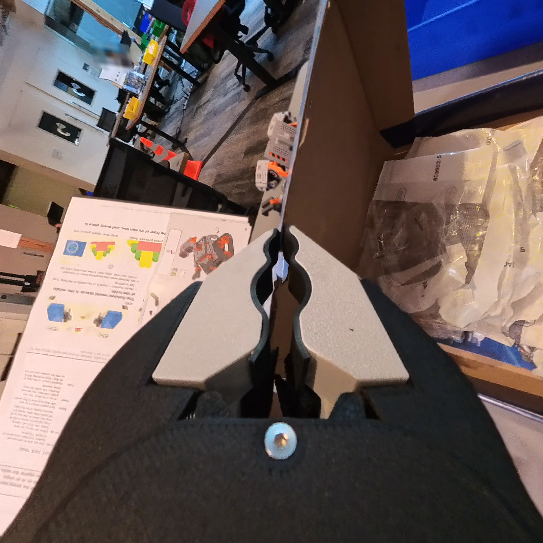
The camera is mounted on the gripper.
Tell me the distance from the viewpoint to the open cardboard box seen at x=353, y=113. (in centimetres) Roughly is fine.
Somewhere near 25 centimetres.
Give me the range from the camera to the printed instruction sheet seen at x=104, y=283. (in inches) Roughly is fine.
It's 16 inches away.
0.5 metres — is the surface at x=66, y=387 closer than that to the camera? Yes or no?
Yes
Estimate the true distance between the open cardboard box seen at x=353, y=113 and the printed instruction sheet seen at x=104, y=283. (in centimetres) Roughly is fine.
Close to 39 centimetres.
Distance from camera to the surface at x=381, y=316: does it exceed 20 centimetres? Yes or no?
No
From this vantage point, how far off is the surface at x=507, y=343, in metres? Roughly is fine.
Somewhere near 0.24 metres.
